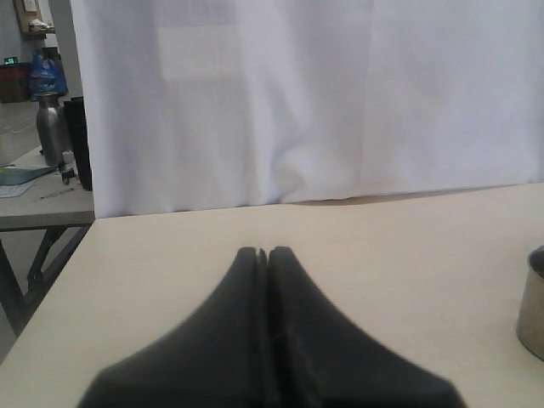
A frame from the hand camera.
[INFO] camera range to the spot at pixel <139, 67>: 21.2 inches
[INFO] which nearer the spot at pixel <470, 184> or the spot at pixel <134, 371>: the spot at pixel <134, 371>
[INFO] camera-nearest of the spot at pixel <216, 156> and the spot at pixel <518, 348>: the spot at pixel <518, 348>
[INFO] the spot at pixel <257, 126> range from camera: 22.9 inches
